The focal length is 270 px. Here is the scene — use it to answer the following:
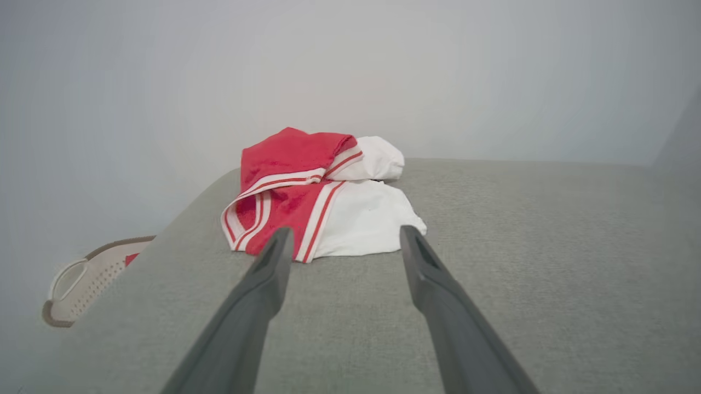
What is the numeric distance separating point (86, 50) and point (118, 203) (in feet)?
1.238

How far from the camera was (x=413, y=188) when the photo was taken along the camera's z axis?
36.2 centimetres

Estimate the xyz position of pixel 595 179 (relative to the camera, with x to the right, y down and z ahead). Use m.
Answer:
(0.350, -0.013, 0.370)

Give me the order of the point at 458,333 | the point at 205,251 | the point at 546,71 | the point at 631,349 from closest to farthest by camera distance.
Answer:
1. the point at 458,333
2. the point at 631,349
3. the point at 205,251
4. the point at 546,71

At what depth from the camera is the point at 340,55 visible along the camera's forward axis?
54.7cm

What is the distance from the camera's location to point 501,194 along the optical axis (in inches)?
13.30

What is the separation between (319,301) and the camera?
22.8 centimetres

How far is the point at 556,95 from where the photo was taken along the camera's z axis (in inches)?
22.39

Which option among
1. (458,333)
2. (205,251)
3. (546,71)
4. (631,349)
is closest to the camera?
(458,333)

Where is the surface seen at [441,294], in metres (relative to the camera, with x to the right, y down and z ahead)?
(0.025, 0.029, 0.072)

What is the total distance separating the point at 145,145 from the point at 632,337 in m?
0.867

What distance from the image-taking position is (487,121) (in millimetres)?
606

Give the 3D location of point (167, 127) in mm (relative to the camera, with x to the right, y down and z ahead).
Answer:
(-425, -143, 626)

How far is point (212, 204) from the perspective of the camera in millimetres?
389

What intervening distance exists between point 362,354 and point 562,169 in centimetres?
40.5

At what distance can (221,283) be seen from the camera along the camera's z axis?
0.255 metres

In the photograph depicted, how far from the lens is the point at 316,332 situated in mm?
208

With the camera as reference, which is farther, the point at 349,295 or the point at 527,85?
the point at 527,85

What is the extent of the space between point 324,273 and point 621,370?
0.229 m

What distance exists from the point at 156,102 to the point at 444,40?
63.8cm

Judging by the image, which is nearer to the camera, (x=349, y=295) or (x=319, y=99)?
(x=349, y=295)

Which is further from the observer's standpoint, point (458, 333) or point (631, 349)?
point (631, 349)

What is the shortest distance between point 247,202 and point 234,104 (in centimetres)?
37.8
